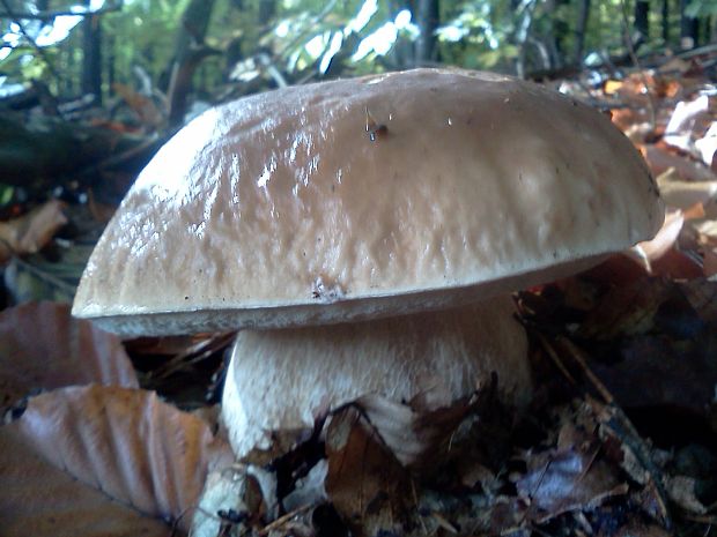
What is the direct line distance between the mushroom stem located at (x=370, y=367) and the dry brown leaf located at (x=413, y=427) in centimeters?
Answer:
Approx. 2 cm.
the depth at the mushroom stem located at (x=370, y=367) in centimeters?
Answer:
Approx. 25 cm.
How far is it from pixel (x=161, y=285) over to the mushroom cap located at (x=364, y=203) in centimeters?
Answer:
Approx. 5 cm.
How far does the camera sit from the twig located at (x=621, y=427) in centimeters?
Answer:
Approx. 24 cm.
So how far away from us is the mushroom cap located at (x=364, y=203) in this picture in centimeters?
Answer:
Approx. 21 cm.
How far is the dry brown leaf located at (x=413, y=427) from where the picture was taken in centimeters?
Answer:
Approx. 24 cm.
